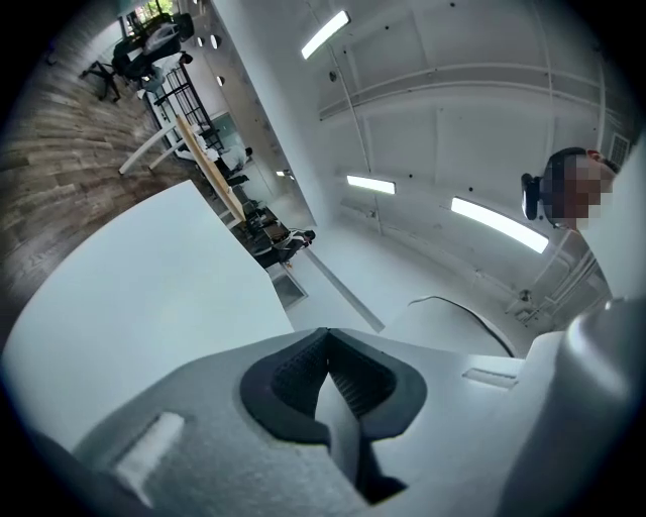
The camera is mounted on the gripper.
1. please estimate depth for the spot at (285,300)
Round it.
That's 320 centimeters.
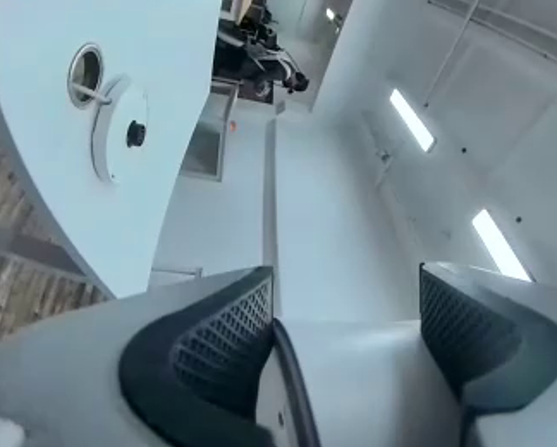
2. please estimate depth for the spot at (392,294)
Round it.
That's 265 centimeters.
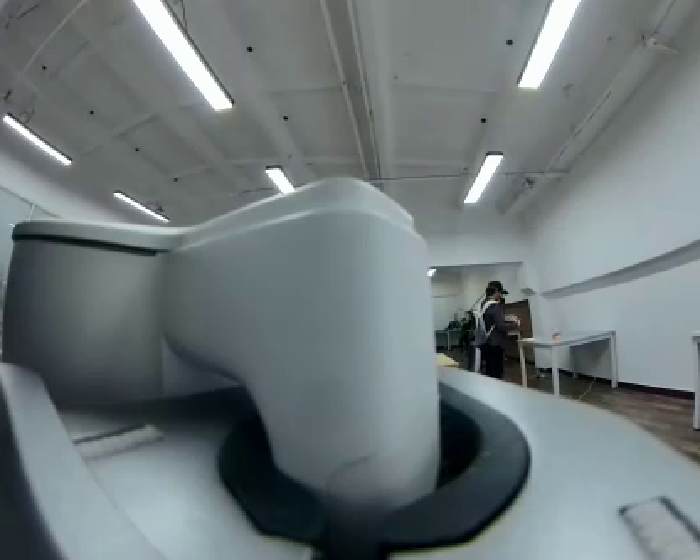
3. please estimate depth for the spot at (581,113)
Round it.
That's 164 centimeters.
